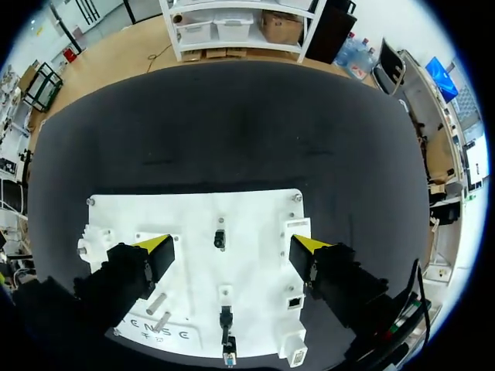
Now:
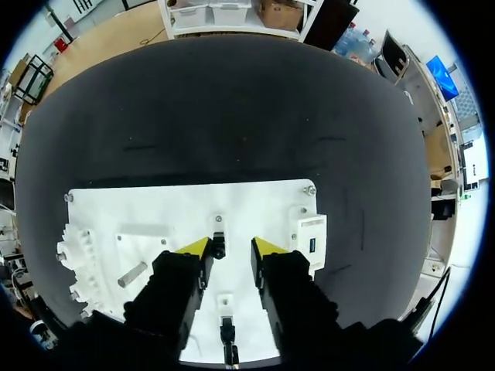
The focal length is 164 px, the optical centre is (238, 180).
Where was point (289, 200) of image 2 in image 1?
[279, 206]
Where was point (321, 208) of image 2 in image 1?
[309, 212]
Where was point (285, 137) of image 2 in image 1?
[277, 152]
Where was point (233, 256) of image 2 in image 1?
[233, 251]
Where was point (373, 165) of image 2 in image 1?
[361, 173]
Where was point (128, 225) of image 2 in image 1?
[145, 225]
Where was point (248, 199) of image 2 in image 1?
[245, 205]
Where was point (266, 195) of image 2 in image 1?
[259, 202]
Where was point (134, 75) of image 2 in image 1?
[147, 96]
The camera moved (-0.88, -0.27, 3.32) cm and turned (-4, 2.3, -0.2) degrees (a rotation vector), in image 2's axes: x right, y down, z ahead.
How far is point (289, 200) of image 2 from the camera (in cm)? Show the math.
In image 1: (279, 206)
Lens distortion: small
Corrected for the turn = (279, 206) rotated by (4, -2.3, 0.2) degrees = (272, 194)
Shift in x = 272 - 289 = -17 px
Pixels from centre = 272 - 238 = 34 px
Depth = (focal length * move right - pixels from centre * move ahead) / shift = (164 * (-0.88) - 34 * 3.32) / (-17) = (-144.32 - 112.88) / (-17) = -257.2 / (-17) = 15.1 cm
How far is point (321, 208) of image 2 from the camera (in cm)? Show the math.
In image 1: (309, 212)
Lens distortion: too large to triangulate
Depth by eye ~ 15.1 cm
